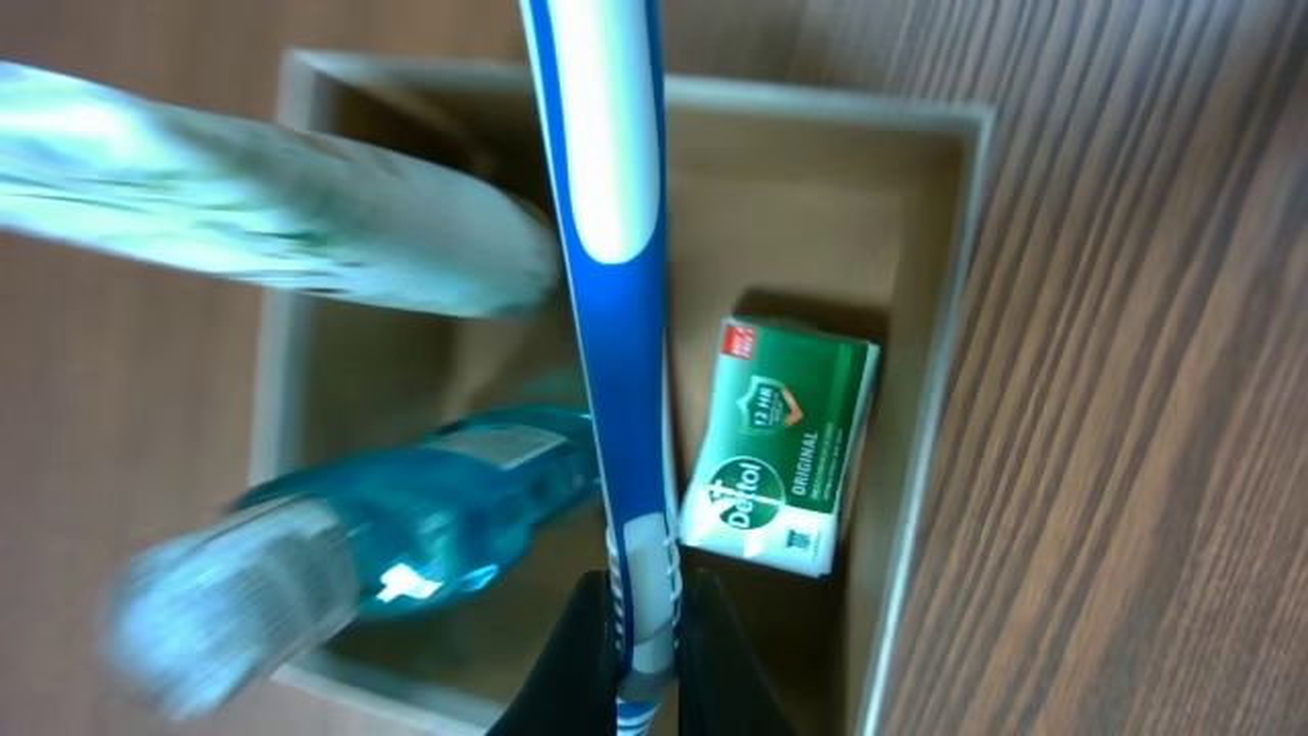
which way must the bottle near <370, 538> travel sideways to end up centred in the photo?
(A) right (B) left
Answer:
A
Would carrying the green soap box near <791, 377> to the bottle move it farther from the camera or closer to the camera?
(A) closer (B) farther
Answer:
A
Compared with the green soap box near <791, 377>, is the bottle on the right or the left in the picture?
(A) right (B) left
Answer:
B
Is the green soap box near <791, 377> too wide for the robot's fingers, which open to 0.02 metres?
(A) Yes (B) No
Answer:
A
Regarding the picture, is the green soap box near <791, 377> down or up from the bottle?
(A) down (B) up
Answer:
B
